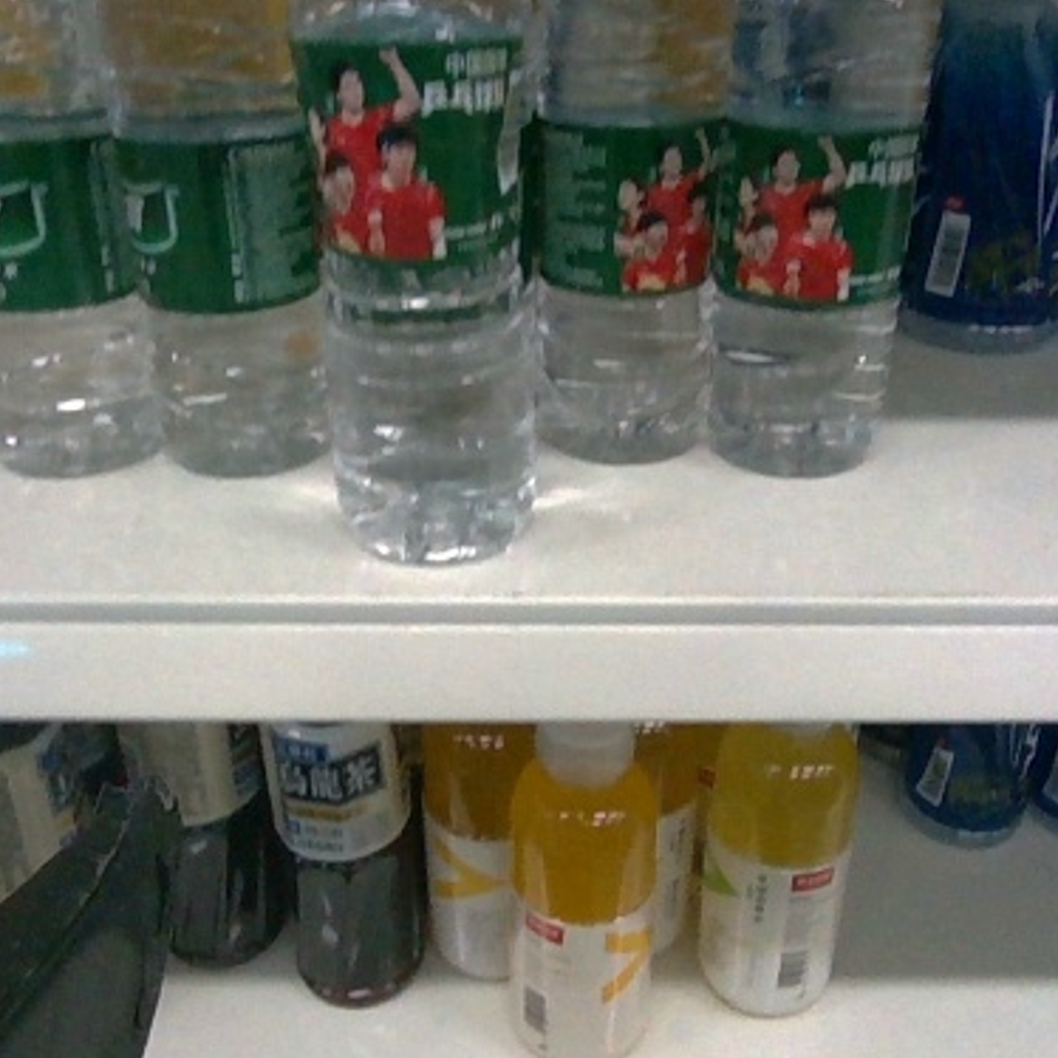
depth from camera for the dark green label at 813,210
0.35 m.
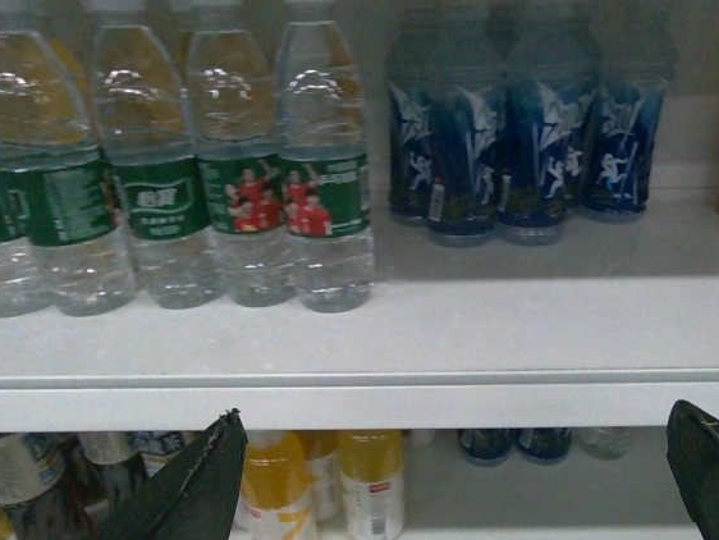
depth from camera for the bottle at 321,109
0.33 m.
